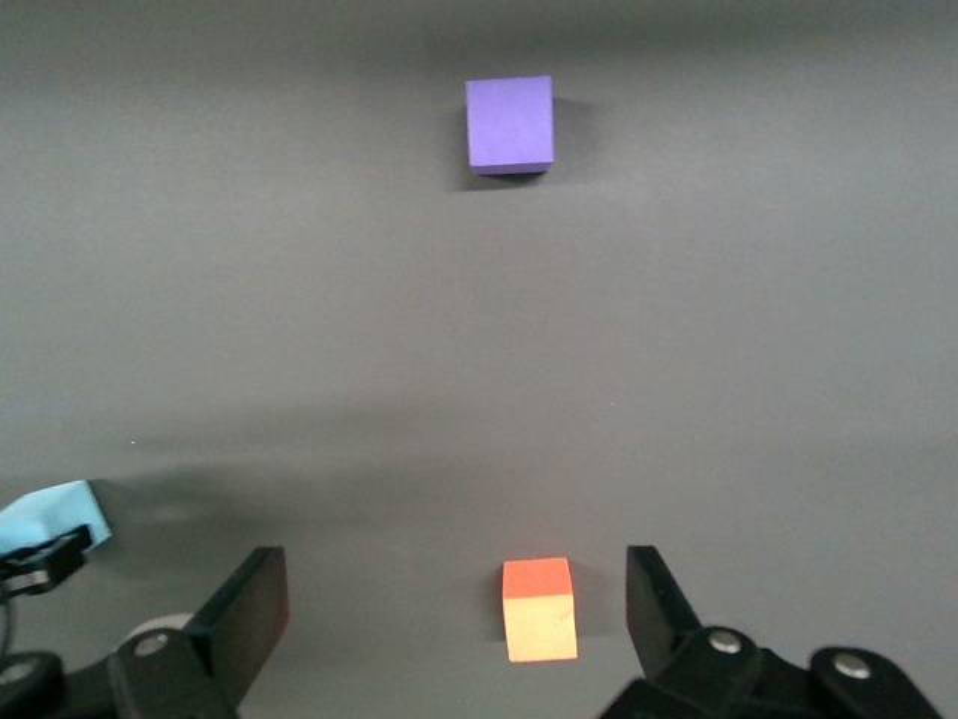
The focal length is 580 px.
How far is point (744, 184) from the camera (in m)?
0.48
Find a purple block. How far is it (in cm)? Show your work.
Position in the image: (511, 108)
Edges: (467, 127), (552, 124)
Span in the image = √((552 - 467)² + (127 - 124)²) = 85 px
Physical span ≈ 6.2 cm
Depth = focal length × physical span / span in the image = 580 × 6.2 / 85 = 42.3 cm
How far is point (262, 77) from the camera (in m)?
0.48
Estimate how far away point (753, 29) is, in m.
0.46
